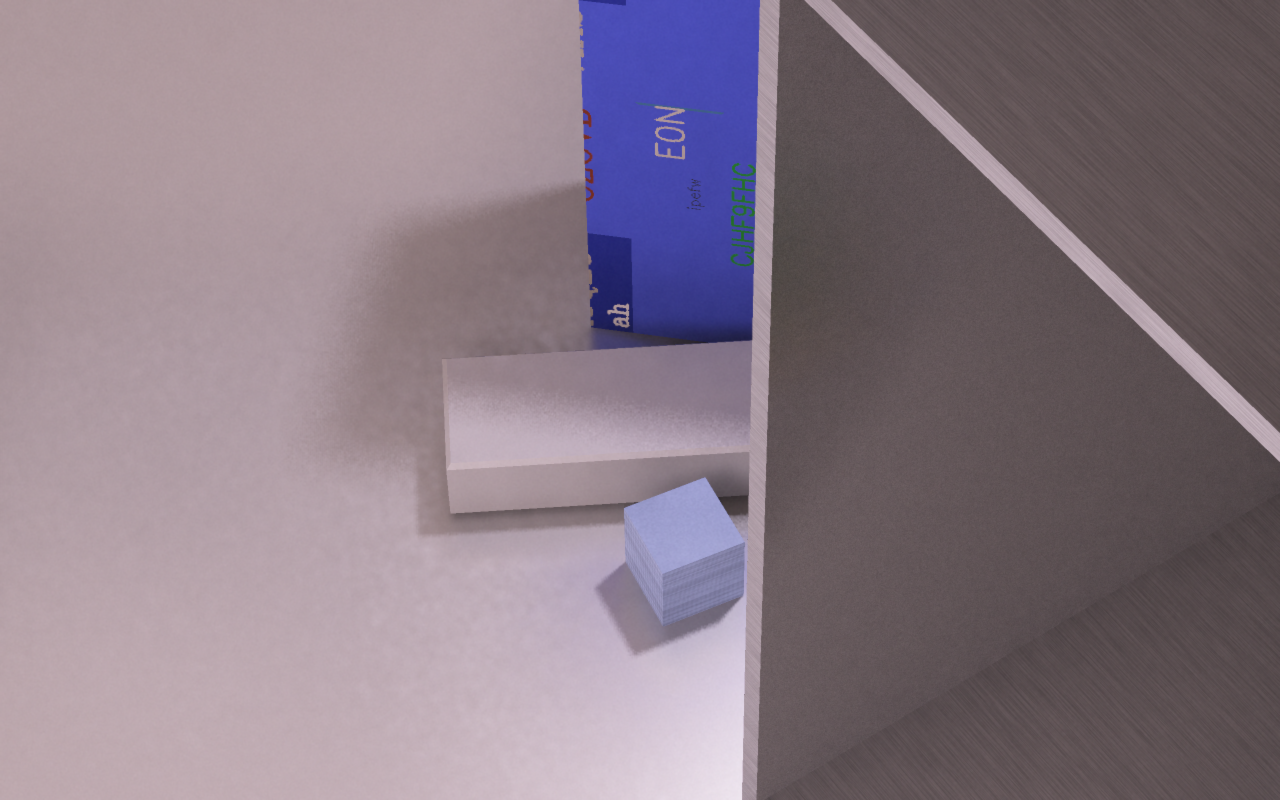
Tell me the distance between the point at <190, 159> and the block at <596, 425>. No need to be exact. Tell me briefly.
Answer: Around 0.18m.
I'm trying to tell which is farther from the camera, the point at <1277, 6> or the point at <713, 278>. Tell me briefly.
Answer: The point at <713, 278> is more distant.
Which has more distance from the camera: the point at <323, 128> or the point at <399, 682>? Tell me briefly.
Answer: The point at <323, 128>.
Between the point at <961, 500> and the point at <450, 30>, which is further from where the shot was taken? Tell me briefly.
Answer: The point at <450, 30> is further.
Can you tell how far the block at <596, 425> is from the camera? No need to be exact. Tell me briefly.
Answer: Roughly 0.91m from the viewpoint.
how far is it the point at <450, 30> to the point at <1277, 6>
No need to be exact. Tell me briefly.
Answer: 0.48m
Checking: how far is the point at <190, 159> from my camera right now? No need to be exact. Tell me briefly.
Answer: I'd estimate 1.01m.
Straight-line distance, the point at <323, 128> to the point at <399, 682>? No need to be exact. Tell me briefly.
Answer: Best guess: 0.21m.
